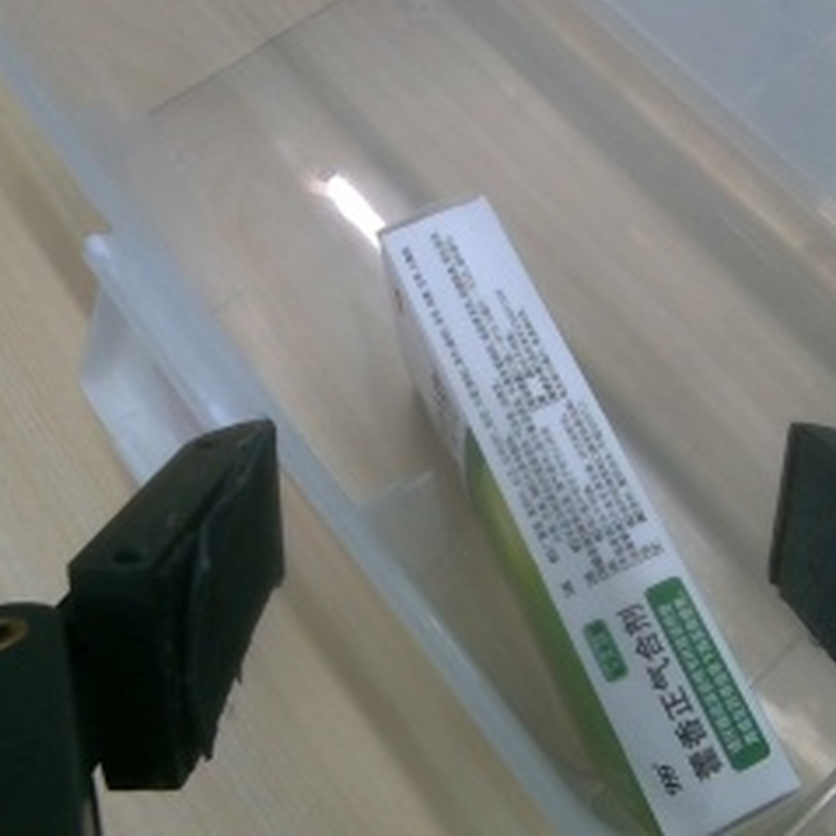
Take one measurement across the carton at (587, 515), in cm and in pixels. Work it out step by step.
True size: about 3.4 cm
Edge pixels: (504, 561), (642, 486)
Size in pixels = sqrt((642 - 504)^2 + (561 - 486)^2) = 157 px
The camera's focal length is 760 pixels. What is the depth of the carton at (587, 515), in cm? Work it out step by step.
Depth = focal length * true size / size in pixels = 760 * 3.4 / 157 = 16.5 cm
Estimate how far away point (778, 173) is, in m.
0.29
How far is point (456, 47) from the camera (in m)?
0.32
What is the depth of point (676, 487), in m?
0.25
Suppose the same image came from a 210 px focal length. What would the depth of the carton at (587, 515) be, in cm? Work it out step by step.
Depth = focal length * true size / size in pixels = 210 * 3.4 / 157 = 4.5 cm
